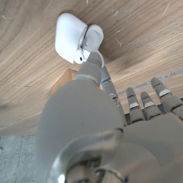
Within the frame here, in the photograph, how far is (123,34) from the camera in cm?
16.0

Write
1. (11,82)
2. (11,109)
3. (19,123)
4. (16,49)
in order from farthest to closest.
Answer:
(19,123)
(11,109)
(11,82)
(16,49)

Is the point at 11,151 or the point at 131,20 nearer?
the point at 131,20

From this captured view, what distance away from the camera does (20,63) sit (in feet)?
0.702

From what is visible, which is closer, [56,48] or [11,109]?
[56,48]

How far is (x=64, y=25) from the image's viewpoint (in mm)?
138

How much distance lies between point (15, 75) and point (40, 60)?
6.8 centimetres

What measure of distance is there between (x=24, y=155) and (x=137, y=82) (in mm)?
804

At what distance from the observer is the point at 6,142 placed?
0.736m

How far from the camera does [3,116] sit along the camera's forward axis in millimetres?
443

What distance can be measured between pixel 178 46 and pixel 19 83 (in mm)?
316

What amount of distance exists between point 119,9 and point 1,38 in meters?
0.150

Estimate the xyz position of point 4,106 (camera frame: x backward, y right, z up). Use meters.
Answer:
(-0.369, -0.231, -0.040)

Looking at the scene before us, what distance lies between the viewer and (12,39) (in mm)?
172

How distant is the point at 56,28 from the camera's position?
156 mm

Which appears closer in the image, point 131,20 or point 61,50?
point 131,20

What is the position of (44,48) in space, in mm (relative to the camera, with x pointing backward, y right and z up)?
(-185, -66, 57)

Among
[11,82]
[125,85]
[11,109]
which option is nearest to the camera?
[11,82]

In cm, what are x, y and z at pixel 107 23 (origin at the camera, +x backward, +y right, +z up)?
(-14.6, 2.2, 8.1)

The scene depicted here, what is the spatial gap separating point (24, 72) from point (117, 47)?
0.563 feet

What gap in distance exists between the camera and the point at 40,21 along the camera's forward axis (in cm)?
14.9

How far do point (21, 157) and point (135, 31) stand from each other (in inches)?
34.65

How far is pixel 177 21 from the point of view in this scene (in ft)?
0.455
